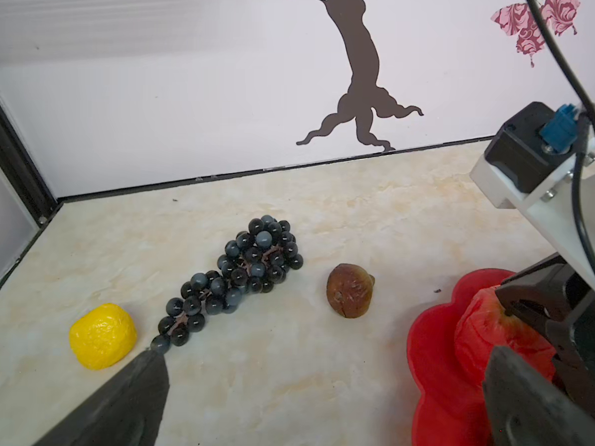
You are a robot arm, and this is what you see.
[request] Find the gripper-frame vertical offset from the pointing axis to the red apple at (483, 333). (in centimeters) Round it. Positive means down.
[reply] 12
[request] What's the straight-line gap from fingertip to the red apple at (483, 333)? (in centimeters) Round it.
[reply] 21
